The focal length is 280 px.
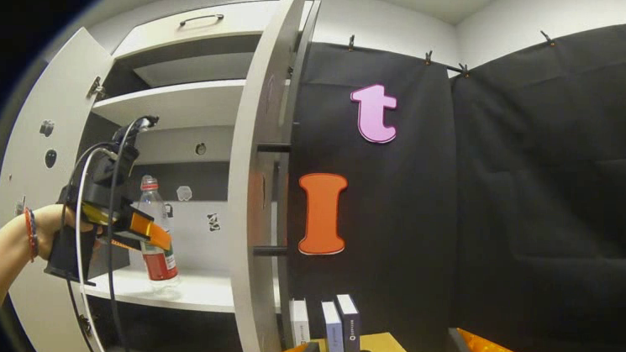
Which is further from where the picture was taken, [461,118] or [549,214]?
[461,118]

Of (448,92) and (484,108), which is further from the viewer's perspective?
(448,92)

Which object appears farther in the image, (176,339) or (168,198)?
(168,198)

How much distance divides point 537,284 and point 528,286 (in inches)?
1.48

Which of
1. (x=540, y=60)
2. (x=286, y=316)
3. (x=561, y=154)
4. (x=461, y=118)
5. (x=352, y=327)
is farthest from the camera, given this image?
(x=461, y=118)

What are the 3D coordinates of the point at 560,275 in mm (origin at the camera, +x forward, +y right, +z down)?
(558, 828, 346)

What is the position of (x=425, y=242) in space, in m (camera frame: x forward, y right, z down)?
(0.980, 0.453, 0.299)

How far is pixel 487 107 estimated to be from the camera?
1.003 metres

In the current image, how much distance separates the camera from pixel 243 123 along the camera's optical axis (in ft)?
0.707

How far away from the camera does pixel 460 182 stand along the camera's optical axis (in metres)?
1.056

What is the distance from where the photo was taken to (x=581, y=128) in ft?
1.895

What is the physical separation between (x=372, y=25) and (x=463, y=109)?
0.815 metres

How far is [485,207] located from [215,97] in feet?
3.406

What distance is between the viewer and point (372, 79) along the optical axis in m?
1.166

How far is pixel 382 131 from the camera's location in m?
1.088

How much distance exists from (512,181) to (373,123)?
2.057 ft

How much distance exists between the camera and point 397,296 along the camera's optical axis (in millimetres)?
918

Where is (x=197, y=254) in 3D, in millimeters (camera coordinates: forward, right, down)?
(729, -359, 242)

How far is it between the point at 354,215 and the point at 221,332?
661mm

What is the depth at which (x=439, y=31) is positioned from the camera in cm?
149.6

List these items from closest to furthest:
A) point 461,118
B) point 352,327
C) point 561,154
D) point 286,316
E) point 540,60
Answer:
point 286,316 < point 352,327 < point 561,154 < point 540,60 < point 461,118

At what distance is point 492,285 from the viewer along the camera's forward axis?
789 millimetres

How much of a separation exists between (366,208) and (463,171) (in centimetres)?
48.7
